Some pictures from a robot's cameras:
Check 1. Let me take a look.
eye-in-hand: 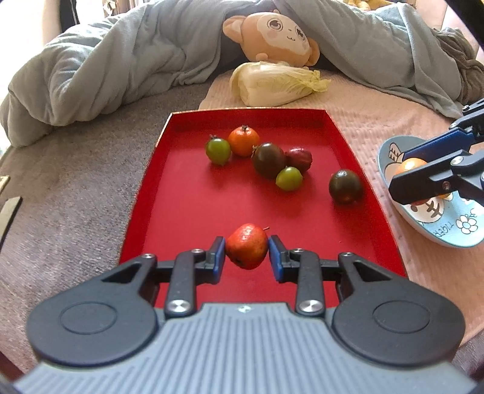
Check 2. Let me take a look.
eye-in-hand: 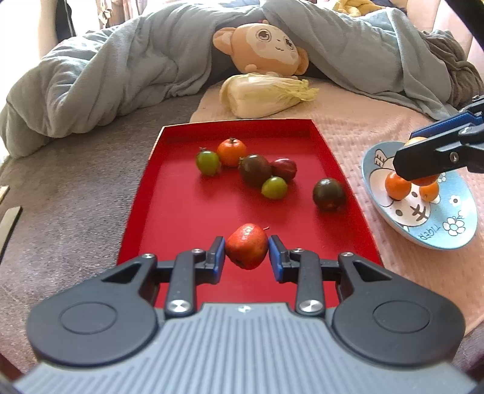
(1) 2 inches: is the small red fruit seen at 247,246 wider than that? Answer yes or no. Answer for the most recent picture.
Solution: no
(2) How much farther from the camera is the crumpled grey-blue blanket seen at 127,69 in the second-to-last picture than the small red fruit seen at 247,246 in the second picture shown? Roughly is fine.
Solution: 10 inches
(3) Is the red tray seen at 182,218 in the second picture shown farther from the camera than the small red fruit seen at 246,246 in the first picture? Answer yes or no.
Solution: yes
